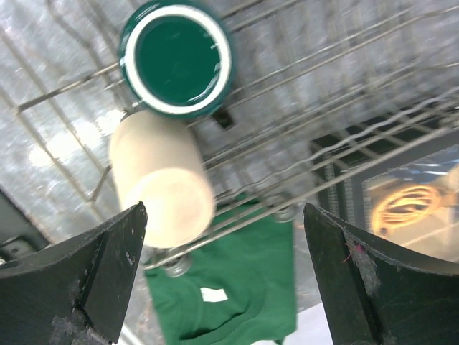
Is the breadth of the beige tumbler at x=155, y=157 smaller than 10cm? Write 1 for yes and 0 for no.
1
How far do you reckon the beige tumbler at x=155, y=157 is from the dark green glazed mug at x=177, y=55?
roughly 7.1cm
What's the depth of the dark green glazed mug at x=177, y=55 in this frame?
roughly 19.1cm
